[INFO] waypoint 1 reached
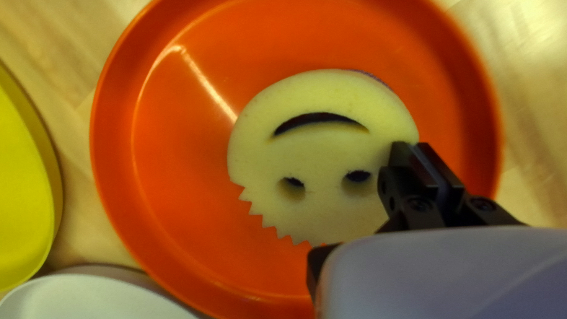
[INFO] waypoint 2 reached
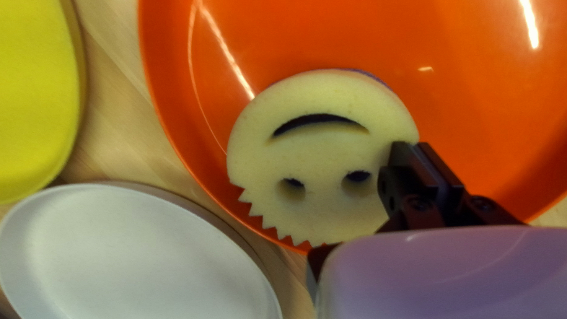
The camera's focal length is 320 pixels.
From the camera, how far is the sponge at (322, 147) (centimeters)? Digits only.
15
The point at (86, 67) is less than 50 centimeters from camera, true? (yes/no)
yes
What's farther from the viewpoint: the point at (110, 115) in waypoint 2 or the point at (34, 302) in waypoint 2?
point at (34, 302) in waypoint 2
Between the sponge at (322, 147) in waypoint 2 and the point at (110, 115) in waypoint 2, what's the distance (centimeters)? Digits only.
15
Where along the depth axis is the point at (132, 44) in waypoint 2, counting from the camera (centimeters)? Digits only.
19
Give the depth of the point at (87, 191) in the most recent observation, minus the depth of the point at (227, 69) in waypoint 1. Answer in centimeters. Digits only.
5
